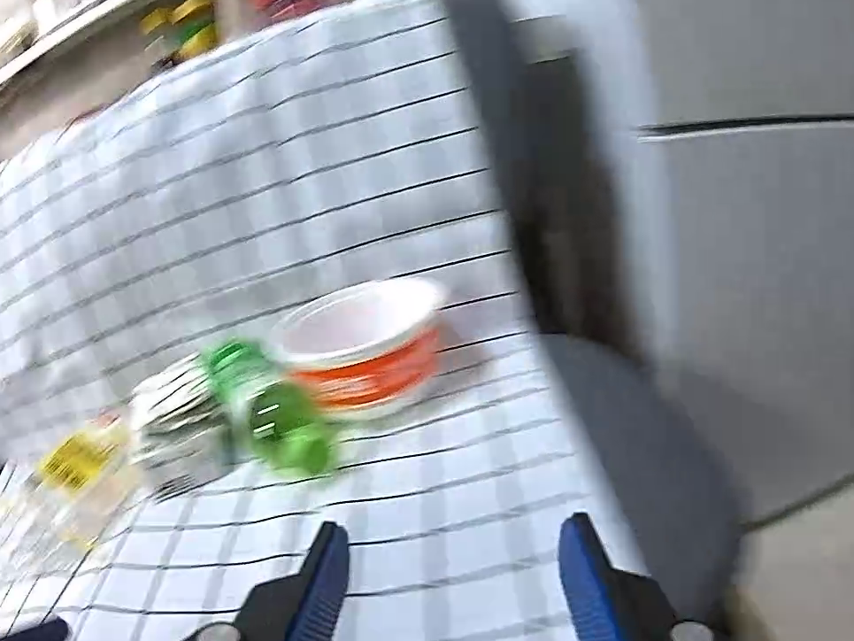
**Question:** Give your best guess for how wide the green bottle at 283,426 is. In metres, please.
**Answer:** 0.054 m

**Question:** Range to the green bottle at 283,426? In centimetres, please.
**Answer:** 37.2 cm

